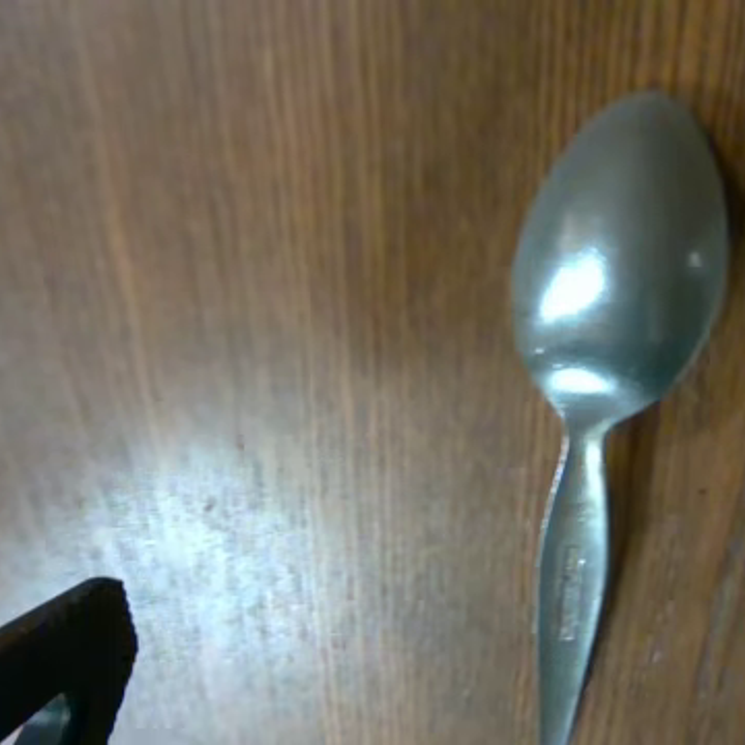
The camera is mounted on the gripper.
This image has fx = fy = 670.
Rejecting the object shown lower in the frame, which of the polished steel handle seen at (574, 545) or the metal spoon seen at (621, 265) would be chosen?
the metal spoon
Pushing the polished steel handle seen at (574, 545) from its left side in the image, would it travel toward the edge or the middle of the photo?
the edge
